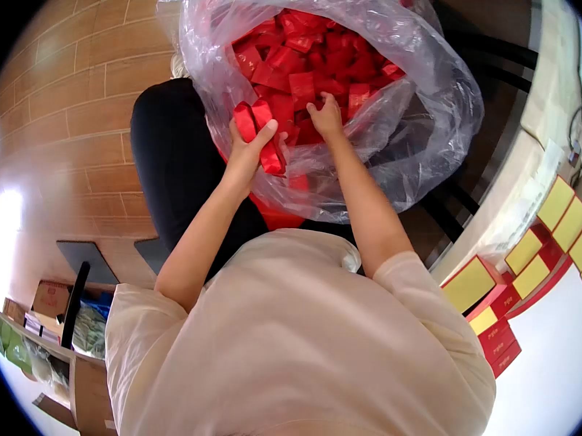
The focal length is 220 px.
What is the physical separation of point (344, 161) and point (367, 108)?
0.713 feet

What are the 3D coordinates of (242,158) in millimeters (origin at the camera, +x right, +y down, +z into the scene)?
(-68, -82, 298)

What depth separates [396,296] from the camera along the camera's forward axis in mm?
218

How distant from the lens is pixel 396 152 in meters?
0.439

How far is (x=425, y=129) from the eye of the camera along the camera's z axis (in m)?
0.388

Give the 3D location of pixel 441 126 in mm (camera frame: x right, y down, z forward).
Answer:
(301, -189, 351)

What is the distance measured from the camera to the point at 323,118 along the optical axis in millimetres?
404

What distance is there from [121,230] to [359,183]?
1.144 meters

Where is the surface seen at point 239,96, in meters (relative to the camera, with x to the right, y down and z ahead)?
(-0.100, -0.227, 0.369)

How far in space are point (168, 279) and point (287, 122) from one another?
41.3cm

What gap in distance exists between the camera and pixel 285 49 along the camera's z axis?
1.292ft

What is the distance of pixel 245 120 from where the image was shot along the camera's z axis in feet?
1.000

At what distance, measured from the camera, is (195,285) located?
0.306 metres

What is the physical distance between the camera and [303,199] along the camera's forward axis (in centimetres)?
44.2

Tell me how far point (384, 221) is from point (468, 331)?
7.65 inches

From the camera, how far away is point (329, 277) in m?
0.271

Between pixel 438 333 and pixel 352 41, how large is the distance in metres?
0.625
